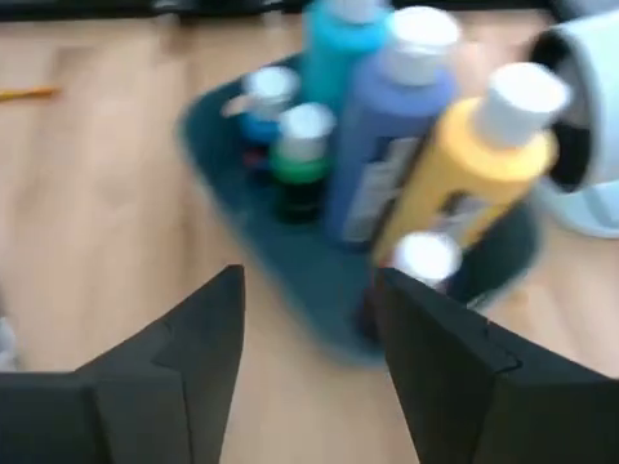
| fingertip distance (the small blue bottle at <346, 23>) (cm) | 16.6 |
| fingertip distance (the bottle cap at <526, 98>) (cm) | 12.0 |
| fingertip distance (the periwinkle bottle at <402, 89>) (cm) | 12.7 |
| fingertip distance (the yellow bottle at <485, 156>) (cm) | 11.6 |
